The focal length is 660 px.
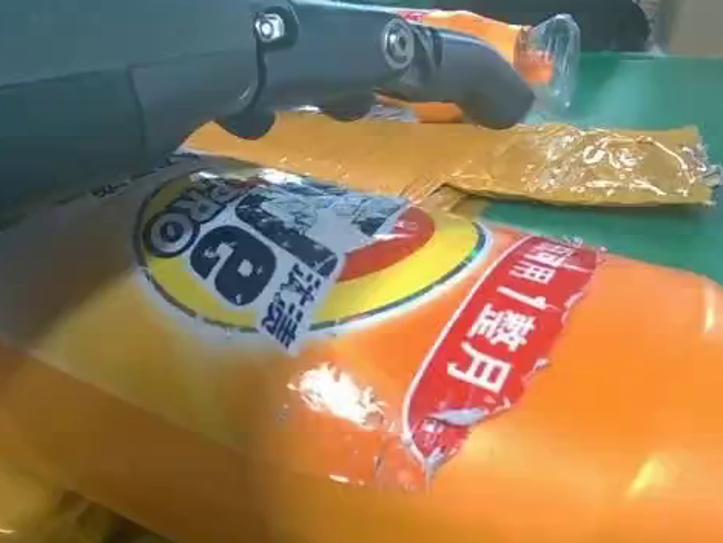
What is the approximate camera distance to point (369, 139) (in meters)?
0.392

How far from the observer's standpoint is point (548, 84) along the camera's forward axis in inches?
15.70

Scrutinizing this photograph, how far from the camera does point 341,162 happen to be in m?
0.357

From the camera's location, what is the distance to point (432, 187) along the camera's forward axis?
0.314 metres

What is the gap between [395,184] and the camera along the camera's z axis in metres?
0.321

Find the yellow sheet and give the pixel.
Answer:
(588, 162)

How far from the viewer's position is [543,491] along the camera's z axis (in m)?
0.080

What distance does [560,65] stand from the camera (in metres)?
0.397
